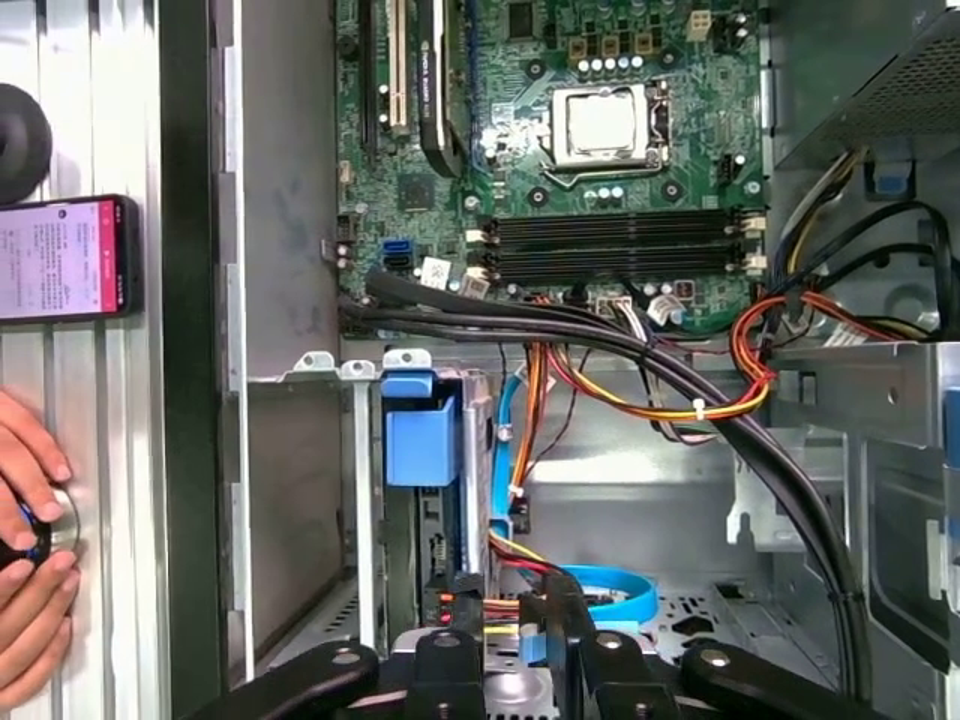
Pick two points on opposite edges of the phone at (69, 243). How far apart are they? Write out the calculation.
Physical size ≈ 8.1 cm
Edges: (67, 198), (73, 319)
Size in pixels = √((73 − 67)² + (319 − 198)²) = 121 px
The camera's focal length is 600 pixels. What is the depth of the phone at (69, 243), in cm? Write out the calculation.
Depth = focal length × physical size ÷ size in pixels = 600 × 8.1 ÷ 121 = 40.2 cm
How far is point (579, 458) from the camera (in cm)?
35.8
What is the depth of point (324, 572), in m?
0.32
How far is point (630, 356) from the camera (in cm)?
28.0
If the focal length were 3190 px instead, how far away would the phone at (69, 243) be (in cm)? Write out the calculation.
Depth = focal length × physical size ÷ size in pixels = 3190 × 8.1 ÷ 121 = 213.5 cm
